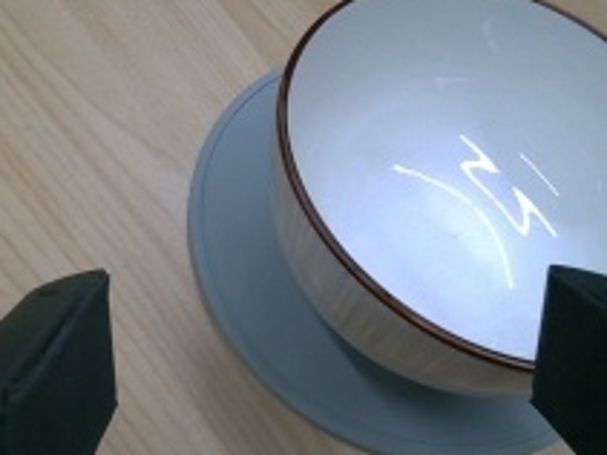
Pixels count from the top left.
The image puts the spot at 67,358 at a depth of 8 cm.
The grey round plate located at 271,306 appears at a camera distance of 19 cm.
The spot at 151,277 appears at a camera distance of 19 cm.
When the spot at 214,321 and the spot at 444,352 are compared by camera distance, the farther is the spot at 214,321.
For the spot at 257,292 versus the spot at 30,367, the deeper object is the spot at 257,292.
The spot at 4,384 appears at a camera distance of 6 cm.
